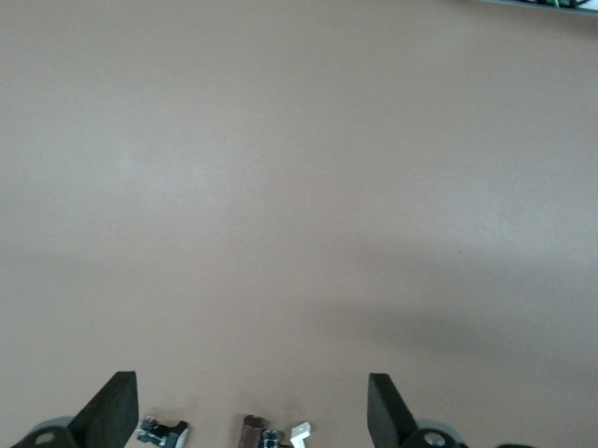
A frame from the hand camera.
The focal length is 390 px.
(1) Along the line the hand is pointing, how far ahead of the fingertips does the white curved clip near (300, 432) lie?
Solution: Around 33.8 cm
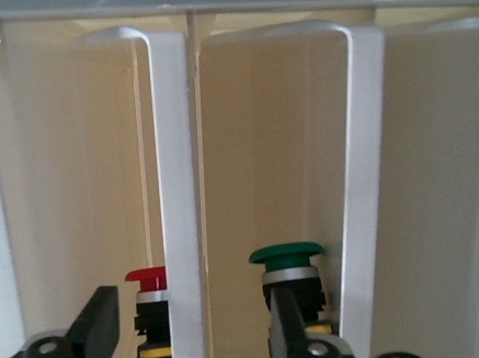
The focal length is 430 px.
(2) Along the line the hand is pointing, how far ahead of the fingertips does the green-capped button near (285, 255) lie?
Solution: Around 4.4 cm
